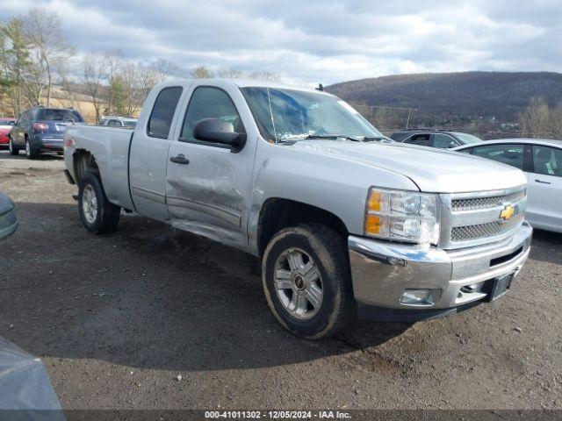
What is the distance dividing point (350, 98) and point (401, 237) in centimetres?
5035

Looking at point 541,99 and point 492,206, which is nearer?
point 492,206

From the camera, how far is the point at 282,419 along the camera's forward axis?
2463 mm

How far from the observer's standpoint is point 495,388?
2.80 m

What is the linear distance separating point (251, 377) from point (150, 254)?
2.72 m

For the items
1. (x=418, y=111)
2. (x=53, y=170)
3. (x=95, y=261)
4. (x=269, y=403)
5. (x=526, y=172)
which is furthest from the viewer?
(x=418, y=111)

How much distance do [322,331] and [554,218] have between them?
4736mm

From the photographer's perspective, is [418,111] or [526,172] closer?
[526,172]

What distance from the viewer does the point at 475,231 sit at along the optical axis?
2916mm

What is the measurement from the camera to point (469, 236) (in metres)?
2.88

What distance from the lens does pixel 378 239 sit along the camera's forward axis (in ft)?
8.99

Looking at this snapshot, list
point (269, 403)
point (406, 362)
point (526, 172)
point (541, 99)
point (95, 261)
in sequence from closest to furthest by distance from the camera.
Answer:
point (269, 403) < point (406, 362) < point (95, 261) < point (526, 172) < point (541, 99)

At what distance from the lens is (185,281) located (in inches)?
172

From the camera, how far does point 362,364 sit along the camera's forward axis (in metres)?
3.04

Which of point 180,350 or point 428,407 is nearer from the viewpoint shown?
point 428,407

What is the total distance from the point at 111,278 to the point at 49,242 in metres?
1.61

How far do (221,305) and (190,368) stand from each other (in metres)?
0.98

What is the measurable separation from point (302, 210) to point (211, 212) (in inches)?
38.1

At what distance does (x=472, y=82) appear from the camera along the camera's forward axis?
6159 centimetres

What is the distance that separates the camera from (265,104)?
386cm

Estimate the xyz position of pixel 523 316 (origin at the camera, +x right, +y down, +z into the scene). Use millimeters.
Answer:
(2117, 922, 3855)

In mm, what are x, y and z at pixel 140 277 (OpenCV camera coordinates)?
(-1415, 675, 4441)

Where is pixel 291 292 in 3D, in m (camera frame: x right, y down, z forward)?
(0.09, 0.64, 3.43)
